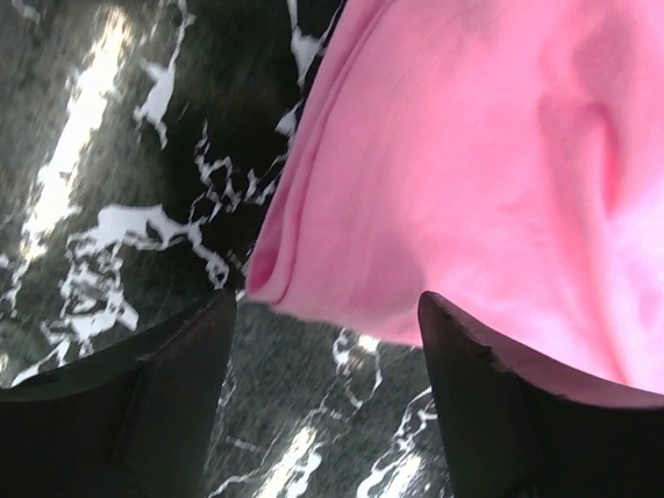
| spatial distance the surface at [459, 476] to the surface at [482, 192] | 8.9 cm. |
| distance camera to the surface at [482, 192] | 15.3 cm. |
| farther object (the surface at [16, 34] | the surface at [373, 289]) | The surface at [373, 289]. |
| more distant of the surface at [564, 142] / the surface at [240, 29] | The surface at [564, 142]. |
